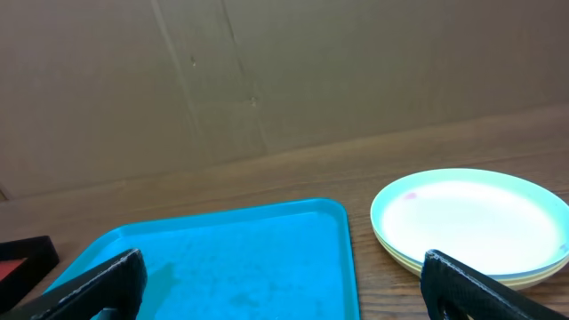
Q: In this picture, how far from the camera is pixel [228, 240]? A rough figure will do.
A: The depth is 41cm.
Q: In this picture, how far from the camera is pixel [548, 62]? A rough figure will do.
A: The depth is 49cm.
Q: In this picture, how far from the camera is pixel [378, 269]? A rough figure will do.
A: The depth is 31cm.
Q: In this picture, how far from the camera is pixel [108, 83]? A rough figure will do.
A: The depth is 65cm.
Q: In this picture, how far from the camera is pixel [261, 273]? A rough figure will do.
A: The depth is 34cm.
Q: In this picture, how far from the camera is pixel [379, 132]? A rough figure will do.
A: The depth is 60cm.
